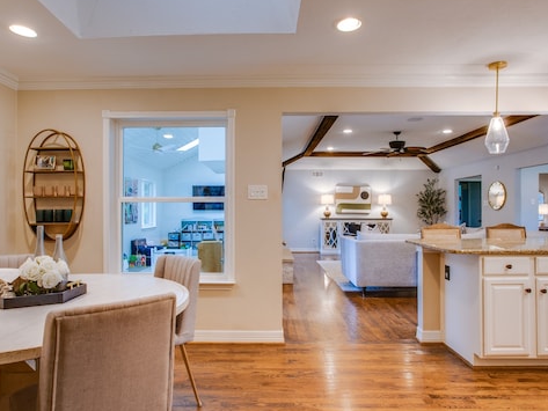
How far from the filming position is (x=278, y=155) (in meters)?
3.11

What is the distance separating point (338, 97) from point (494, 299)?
200 centimetres

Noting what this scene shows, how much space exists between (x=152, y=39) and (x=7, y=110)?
1.63 m

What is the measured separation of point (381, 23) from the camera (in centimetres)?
229

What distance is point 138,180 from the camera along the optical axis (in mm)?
3298

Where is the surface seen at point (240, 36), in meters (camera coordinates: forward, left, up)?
(2.38, 0.23, 1.14)

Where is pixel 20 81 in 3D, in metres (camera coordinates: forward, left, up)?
(3.05, 2.27, 1.10)

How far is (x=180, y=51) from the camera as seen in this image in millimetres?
2591

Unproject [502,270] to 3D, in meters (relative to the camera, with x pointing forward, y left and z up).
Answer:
(2.53, -1.62, -0.47)

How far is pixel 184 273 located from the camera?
2.14 m

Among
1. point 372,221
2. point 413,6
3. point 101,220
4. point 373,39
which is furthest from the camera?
point 372,221

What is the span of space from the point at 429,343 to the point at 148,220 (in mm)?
2787

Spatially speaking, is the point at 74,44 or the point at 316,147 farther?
the point at 316,147

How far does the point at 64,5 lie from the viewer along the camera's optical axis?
7.00ft

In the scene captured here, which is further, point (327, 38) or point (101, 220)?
point (101, 220)

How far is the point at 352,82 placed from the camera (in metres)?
3.10

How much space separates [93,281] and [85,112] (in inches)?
71.8

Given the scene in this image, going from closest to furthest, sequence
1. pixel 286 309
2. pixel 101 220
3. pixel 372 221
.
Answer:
pixel 101 220
pixel 286 309
pixel 372 221

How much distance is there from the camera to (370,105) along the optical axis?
313 centimetres

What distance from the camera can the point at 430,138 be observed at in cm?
713

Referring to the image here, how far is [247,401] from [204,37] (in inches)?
94.1

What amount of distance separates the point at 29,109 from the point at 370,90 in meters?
3.05

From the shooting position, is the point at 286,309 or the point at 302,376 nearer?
the point at 302,376
